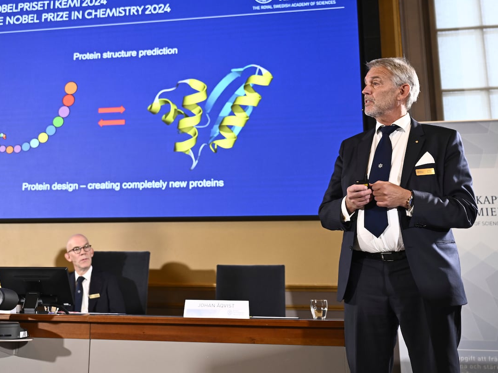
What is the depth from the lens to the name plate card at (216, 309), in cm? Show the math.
Opposite edges: (184, 308), (249, 310)
Real span across the line of sight ≈ 25.9 cm
Span in pixels = √((249 - 184)² + (310 - 308)²) = 65 px
Focal length ≈ 600 px
Depth = focal length · real span / span in pixels = 600 · 25.9 / 65 = 239.1 cm
